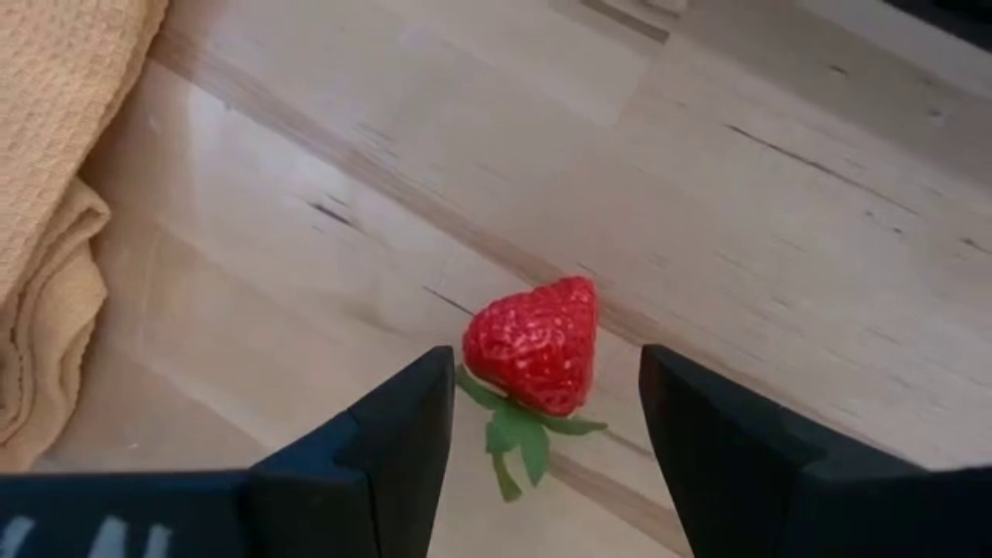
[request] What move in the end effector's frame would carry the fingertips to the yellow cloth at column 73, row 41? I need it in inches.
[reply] left by 5 in, up by 3 in and forward by 2 in
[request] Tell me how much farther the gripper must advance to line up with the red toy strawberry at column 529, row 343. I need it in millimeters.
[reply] about 5 mm
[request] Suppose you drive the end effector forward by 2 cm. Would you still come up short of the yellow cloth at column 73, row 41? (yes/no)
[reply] yes
